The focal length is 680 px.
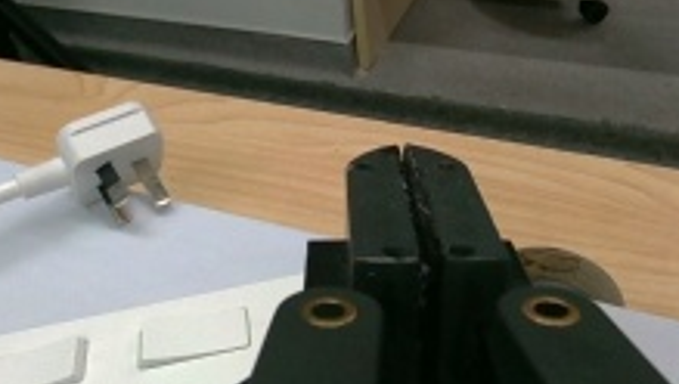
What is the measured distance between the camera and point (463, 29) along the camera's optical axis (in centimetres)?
158.5

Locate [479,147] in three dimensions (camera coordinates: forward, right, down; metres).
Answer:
(0.305, 0.063, -0.021)

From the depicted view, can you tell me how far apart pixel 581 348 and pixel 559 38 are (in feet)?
5.145

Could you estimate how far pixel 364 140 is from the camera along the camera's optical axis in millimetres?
317

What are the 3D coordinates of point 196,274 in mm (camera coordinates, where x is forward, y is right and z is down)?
(232, -49, 28)

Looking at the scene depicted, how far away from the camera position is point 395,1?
5.086 feet

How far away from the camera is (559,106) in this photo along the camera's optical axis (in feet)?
4.346

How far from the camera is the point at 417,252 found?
8.2cm

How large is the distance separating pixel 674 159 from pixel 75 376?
3.974 feet

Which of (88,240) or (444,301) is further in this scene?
(88,240)

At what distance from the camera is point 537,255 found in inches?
10.05

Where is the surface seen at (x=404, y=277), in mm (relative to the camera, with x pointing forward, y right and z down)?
(81, 8, 10)

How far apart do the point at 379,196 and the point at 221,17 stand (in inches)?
58.14

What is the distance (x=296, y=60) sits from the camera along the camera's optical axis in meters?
1.492

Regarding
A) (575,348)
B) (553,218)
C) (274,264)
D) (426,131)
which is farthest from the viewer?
(426,131)

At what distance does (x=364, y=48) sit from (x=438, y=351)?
1403 millimetres

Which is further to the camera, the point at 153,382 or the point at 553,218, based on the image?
the point at 553,218

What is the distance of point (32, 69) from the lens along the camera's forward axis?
0.396 meters

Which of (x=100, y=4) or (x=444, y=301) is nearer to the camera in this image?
(x=444, y=301)

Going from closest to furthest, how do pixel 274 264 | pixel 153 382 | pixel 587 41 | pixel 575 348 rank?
pixel 575 348 < pixel 153 382 < pixel 274 264 < pixel 587 41

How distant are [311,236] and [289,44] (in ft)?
4.221

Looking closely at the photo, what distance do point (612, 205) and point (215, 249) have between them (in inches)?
6.20

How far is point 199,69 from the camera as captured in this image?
59.95 inches
